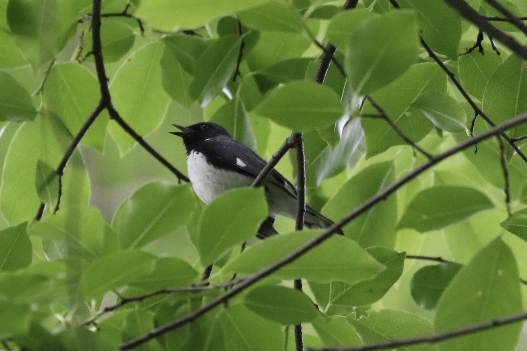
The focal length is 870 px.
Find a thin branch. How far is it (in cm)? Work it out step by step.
Location: (158, 293)
Edges: (81, 324), (242, 279)
Size in the image = sqrt((242 - 81)^2 + (324 - 279)^2) = 167 px
Physical size: about 10.4 cm
Depth = focal length * physical size / size in the image = 870 * 10.4 / 167 = 54.2 cm
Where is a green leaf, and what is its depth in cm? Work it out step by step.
Location: (311, 261)
Edges: (229, 263), (384, 266)
Size in the image = sqrt((384 - 229)^2 + (266 - 263)^2) = 155 px
Physical size: about 9.4 cm
Depth = focal length * physical size / size in the image = 870 * 9.4 / 155 = 52.8 cm
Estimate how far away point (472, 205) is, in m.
0.547
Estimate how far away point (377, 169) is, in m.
0.758
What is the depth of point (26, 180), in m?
0.716
